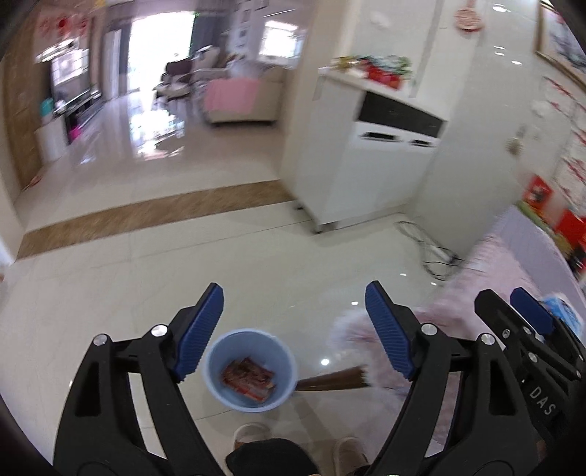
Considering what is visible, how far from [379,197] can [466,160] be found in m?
0.69

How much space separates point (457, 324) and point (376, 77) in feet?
3.43

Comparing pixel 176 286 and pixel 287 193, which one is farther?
pixel 287 193

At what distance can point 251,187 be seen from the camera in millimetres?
1523

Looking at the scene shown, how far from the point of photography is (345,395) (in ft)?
2.18

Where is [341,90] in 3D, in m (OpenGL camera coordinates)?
(0.209, 0.599, -0.860)

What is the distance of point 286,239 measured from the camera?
4.001 ft

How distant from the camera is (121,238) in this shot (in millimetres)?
942

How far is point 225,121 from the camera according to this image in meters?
2.23

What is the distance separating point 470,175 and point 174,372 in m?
1.66

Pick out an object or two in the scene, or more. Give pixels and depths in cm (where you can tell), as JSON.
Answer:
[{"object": "white cabinet", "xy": [366, 165], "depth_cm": 108.1}, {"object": "brown table leg", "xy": [337, 381], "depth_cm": 47.1}, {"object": "glossy cream floor tiles", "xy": [256, 264], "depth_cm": 105.6}, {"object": "pale blue bin", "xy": [216, 361], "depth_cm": 54.5}, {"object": "pink checked tablecloth", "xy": [513, 264]}, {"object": "brown floor strip", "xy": [154, 216], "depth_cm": 111.9}]

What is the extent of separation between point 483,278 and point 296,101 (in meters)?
1.34

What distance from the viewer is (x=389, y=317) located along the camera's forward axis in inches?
3.28

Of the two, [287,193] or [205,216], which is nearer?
[205,216]

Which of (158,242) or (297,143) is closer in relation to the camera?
(158,242)

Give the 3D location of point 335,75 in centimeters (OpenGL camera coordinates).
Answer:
(18.2, 67.3, -84.7)

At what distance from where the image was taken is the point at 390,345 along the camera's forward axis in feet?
0.25

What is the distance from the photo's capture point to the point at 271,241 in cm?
118.5
